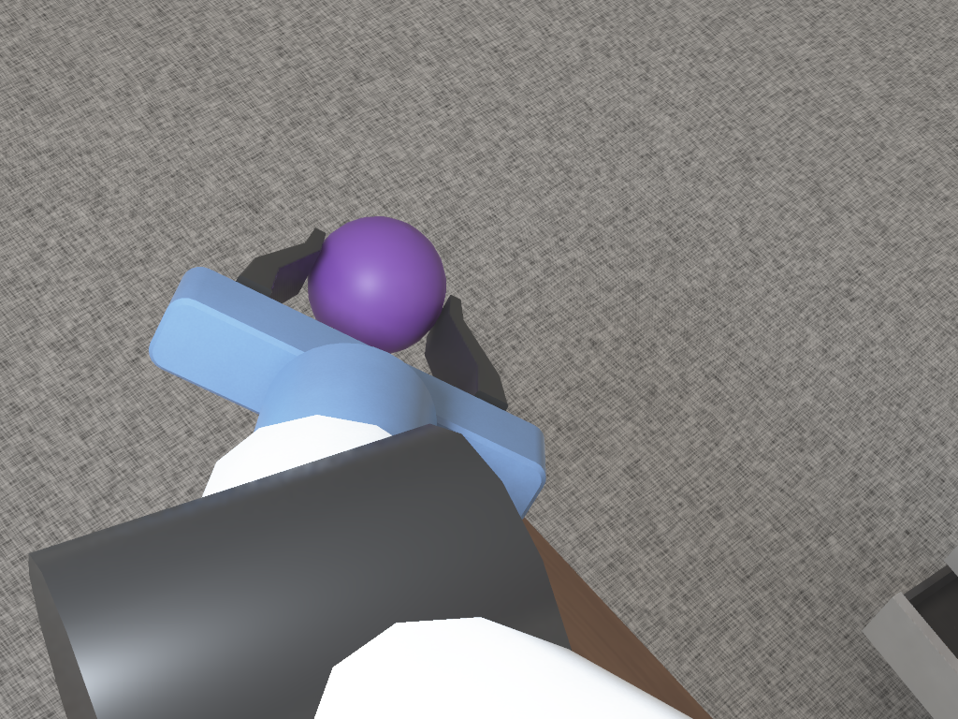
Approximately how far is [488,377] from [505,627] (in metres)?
0.222

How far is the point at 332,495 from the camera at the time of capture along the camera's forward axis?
0.391 m

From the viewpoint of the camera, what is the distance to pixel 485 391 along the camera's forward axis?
0.577 meters

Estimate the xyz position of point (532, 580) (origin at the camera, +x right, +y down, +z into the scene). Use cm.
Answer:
(1.3, 5.4, 38.2)

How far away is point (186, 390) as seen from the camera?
1.775 meters

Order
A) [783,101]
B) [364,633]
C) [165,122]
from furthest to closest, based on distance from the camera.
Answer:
[783,101] → [165,122] → [364,633]

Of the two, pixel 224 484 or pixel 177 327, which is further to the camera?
pixel 177 327

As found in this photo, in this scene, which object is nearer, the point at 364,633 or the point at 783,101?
the point at 364,633

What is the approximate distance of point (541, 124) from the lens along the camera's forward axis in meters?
2.084

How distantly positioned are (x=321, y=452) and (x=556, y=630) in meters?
0.092

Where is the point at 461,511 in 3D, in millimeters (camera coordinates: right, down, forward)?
(-4, 37, 387)

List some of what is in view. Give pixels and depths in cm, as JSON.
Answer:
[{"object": "ball", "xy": [378, 283], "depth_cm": 61.8}]

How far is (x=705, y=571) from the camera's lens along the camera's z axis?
175.8 cm

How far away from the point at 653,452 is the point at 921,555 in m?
0.329

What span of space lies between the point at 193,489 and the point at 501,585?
1369 mm

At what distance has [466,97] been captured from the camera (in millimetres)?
2088

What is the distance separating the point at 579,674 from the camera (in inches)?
14.21

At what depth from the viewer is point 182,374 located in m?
0.534
